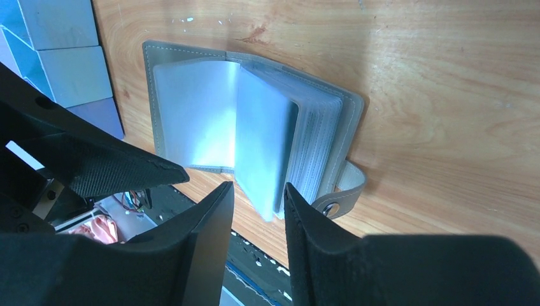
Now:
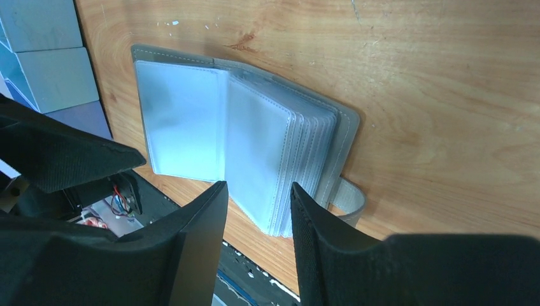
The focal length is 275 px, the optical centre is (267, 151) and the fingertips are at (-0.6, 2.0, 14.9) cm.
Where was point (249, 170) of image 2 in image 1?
[260, 155]
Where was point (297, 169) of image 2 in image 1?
[305, 154]
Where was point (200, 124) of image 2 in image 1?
[214, 113]
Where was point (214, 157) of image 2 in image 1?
[224, 145]
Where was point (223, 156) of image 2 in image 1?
[233, 144]
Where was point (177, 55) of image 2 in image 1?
[190, 49]
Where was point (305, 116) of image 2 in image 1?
[313, 102]
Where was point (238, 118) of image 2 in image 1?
[248, 108]
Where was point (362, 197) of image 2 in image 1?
[364, 178]
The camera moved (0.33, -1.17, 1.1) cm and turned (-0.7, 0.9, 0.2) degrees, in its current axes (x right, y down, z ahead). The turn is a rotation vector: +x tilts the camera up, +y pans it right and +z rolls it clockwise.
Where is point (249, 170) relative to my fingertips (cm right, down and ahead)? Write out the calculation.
Same point in image 1: (260, 155)
Lens distortion: small
Corrected for the turn = (260, 155) rotated by (0.7, -0.9, -0.2) degrees = (256, 152)
Parallax in y = 152 - 170 = -18 px
Pixels from centre = 152 - 151 = 1 px
Depth = (focal length × move down - pixels from centre × move ahead) / parallax = (275 × (-1.17) - 1 × 1.1) / (-18) = (-321.75 - 1.1) / (-18) = -322.85 / (-18) = 17.9 cm
Right of the camera = (x - centre x) × depth / focal length = (249 - 267) × 17.9 / 275 = -1.2 cm
Down from the camera = (y - centre y) × depth / focal length = (170 - 151) × 17.9 / 275 = 1.2 cm
From the fingertips = (right, down, depth) - fingertips = (-1.2, 1.2, 17.9) - (-0.6, 2.0, 14.9) = (-0.6, -0.8, 3.0) cm
Between the fingers? no
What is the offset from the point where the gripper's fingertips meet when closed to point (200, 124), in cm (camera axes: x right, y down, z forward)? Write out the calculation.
Same point in image 1: (214, 113)
Lens distortion: small
Corrected for the turn = (214, 113) rotated by (0.7, -0.9, -0.2) degrees = (209, 110)
Parallax in y = 110 - 124 = -14 px
Pixels from centre = 110 - 151 = -41 px
Depth = (focal length × move down - pixels from centre × move ahead) / parallax = (275 × (-1.17) - (-41) × 1.1) / (-14) = (-321.75 - (-45.1)) / (-14) = -276.65 / (-14) = 19.8 cm
Right of the camera = (x - centre x) × depth / focal length = (200 - 267) × 19.8 / 275 = -4.8 cm
Down from the camera = (y - centre y) × depth / focal length = (124 - 151) × 19.8 / 275 = -1.9 cm
From the fingertips = (right, down, depth) - fingertips = (-4.8, -1.9, 19.8) - (-0.6, 2.0, 14.9) = (-4.2, -3.9, 4.9) cm
Between the fingers? no
